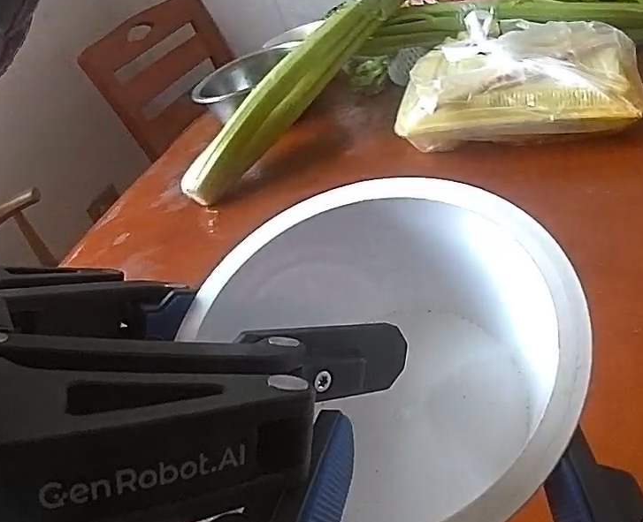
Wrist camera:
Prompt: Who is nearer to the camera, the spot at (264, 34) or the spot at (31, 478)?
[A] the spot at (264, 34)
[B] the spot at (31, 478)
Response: [B] the spot at (31, 478)

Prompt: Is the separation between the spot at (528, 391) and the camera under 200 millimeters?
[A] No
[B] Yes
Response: [B] Yes

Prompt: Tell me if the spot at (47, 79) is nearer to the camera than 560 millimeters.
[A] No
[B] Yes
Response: [A] No

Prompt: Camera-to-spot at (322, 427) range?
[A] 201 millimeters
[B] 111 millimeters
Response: [B] 111 millimeters

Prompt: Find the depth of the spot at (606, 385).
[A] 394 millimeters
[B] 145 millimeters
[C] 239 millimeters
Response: [C] 239 millimeters

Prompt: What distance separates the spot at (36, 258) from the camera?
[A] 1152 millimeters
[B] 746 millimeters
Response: [A] 1152 millimeters

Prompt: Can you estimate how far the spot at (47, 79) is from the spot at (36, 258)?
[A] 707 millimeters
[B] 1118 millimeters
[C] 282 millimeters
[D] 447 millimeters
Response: [D] 447 millimeters

